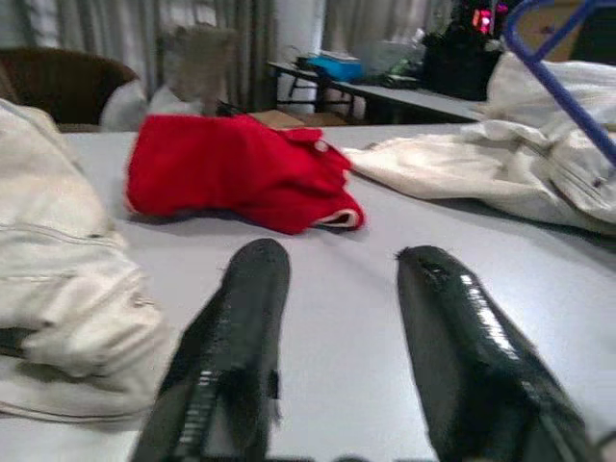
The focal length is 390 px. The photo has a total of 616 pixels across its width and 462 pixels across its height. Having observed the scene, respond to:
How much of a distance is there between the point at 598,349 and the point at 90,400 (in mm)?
318

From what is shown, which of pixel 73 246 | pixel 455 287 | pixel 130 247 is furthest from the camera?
pixel 130 247

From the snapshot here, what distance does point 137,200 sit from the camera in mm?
365

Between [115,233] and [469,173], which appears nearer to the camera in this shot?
[115,233]

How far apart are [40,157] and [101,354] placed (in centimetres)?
24.6

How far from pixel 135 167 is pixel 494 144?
1.574 ft

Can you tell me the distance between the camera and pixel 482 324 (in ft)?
0.214

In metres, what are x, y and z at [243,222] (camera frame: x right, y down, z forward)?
(-0.068, -0.009, 0.399)

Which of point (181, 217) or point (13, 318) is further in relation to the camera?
point (181, 217)

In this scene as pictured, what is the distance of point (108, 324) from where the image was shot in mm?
197

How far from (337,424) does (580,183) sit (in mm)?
397

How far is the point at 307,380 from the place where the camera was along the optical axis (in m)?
0.225

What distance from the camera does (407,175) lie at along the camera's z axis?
1.707ft

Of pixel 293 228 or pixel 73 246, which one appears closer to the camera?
pixel 73 246

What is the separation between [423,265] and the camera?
84 mm

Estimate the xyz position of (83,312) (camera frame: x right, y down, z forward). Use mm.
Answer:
(-118, 42, 202)

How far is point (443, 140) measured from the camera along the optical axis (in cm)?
61.2

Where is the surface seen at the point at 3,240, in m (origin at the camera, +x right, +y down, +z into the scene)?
(-0.198, 0.006, 0.250)

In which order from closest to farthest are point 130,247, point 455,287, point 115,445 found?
point 455,287
point 115,445
point 130,247

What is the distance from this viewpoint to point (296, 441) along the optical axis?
0.625ft

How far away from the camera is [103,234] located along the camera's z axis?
28.8cm

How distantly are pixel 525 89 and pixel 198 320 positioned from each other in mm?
598

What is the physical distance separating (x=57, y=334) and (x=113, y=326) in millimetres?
24
